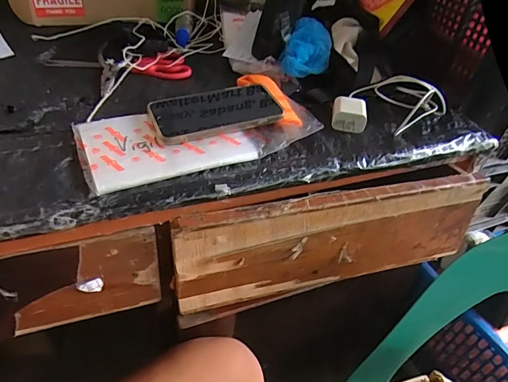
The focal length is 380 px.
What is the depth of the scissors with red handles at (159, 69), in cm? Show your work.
Endpoints: (44, 65), (187, 65)
True span ~ 20.8 cm
Span in the image = 187 - 44 = 143 px
Distance = focal length * true span / span in the image = 380 * 20.8 / 143 = 55.3 cm
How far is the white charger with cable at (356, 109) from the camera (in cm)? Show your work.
Endpoints: (332, 127), (439, 90)
True span ~ 15.7 cm
Span in the image = sqrt((439 - 332)**2 + (127 - 90)**2) = 113 px
Distance = focal length * true span / span in the image = 380 * 15.7 / 113 = 52.8 cm
